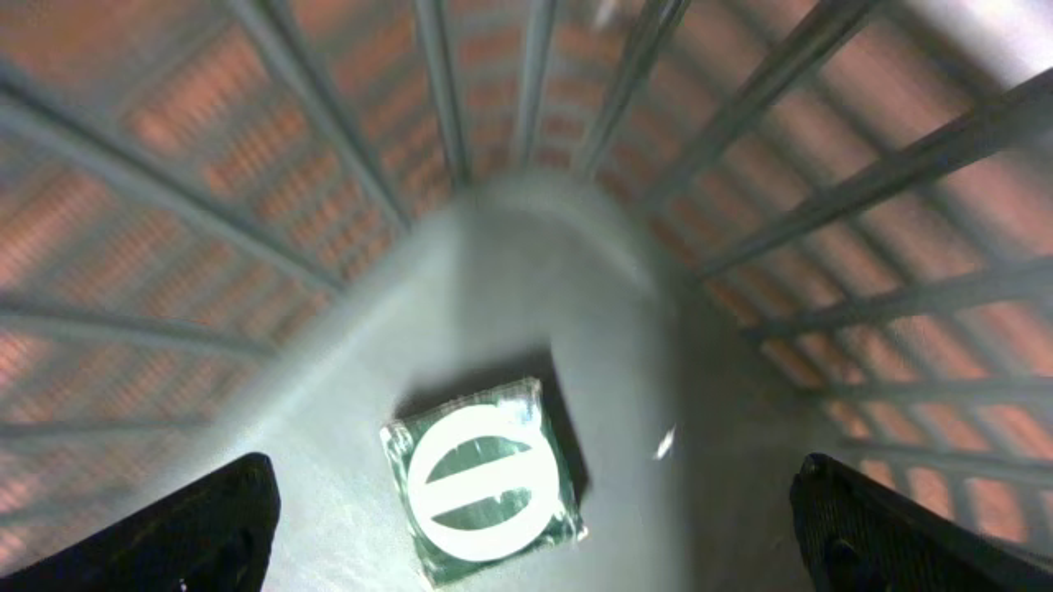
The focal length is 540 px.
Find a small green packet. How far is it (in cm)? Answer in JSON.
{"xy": [477, 462], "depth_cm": 20.6}
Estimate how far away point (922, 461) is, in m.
0.189
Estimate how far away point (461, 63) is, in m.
0.154
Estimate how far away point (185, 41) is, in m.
0.093
